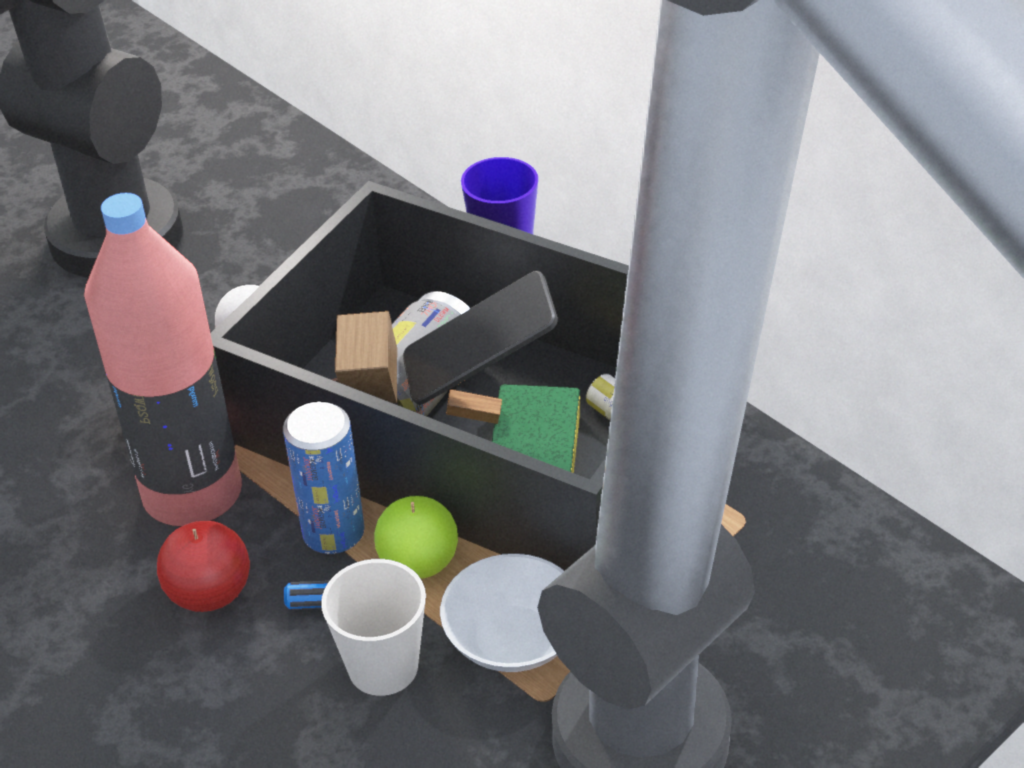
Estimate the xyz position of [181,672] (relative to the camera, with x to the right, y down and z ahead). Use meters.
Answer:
(-0.262, 0.229, 1.263)

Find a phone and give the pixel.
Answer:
(479,337)

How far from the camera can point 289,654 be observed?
127.2 centimetres

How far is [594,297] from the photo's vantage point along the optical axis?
145.4cm

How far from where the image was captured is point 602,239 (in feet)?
6.53

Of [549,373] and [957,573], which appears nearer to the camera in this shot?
[957,573]

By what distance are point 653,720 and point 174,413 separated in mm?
458

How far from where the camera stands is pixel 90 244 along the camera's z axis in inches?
63.38

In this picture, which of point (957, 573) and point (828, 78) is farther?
point (828, 78)

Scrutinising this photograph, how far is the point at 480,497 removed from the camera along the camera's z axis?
1302mm

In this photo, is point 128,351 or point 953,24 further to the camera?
point 128,351

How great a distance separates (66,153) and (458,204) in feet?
2.46

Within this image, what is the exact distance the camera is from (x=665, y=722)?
1.13 meters

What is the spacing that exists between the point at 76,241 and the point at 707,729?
0.84 metres

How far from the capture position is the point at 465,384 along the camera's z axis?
58.55 inches

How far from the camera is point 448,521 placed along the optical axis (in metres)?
1.30

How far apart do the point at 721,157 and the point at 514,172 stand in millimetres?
818

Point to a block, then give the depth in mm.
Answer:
(474, 406), 1392 mm

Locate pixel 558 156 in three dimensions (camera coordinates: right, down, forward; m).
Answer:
(0.058, -0.282, 1.972)
